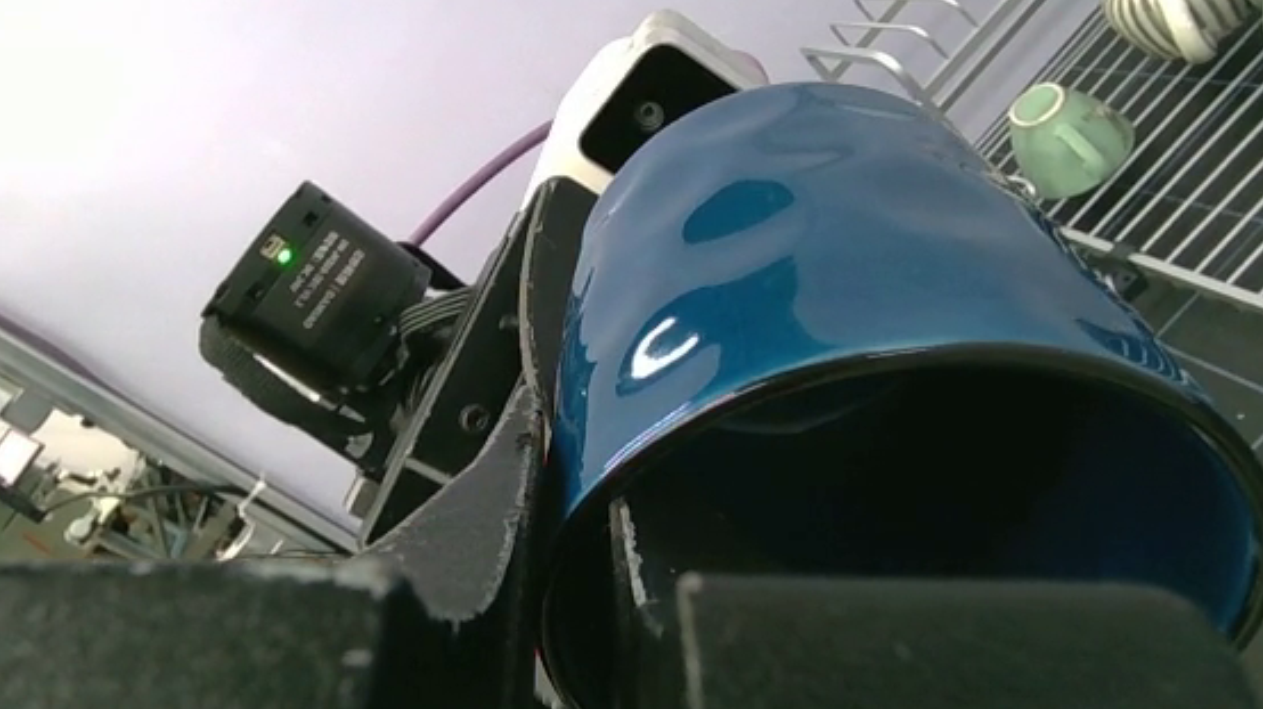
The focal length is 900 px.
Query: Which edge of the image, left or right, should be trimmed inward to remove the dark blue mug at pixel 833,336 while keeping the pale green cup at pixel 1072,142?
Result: left
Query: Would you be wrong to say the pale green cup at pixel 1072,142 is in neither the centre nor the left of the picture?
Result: no
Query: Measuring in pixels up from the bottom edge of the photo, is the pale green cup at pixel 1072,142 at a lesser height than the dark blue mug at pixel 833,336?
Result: no
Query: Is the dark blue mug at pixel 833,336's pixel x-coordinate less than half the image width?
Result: no
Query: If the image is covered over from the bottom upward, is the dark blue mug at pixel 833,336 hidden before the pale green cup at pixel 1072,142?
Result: yes
